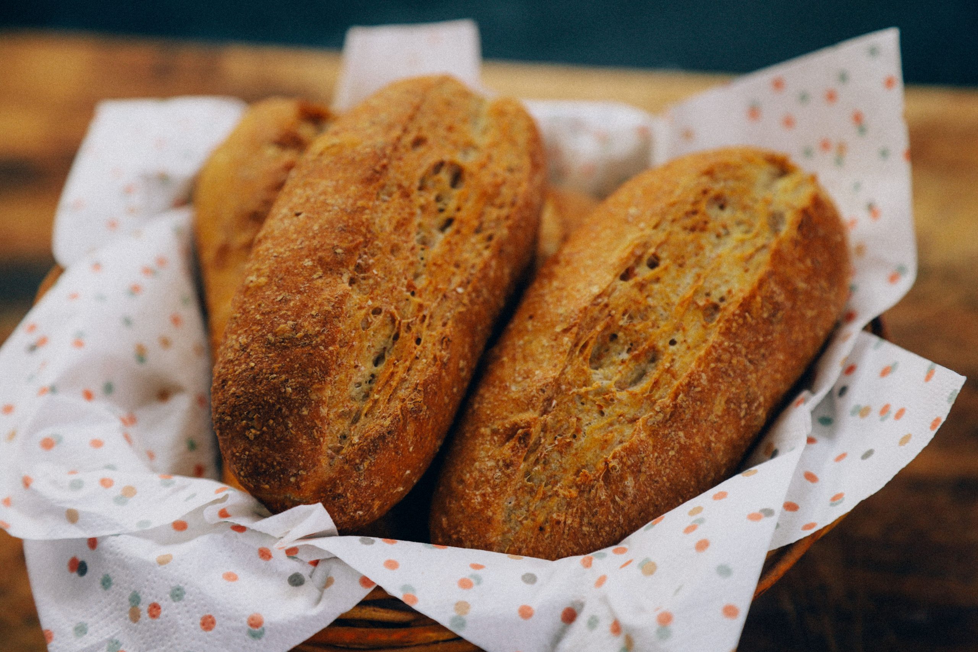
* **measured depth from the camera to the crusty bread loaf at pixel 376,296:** 14.6 inches
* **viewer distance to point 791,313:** 15.5 inches
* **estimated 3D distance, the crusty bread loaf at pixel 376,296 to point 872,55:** 9.0 inches
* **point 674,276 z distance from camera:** 15.4 inches
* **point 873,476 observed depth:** 14.0 inches
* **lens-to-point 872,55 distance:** 17.5 inches
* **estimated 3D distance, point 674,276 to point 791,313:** 1.7 inches
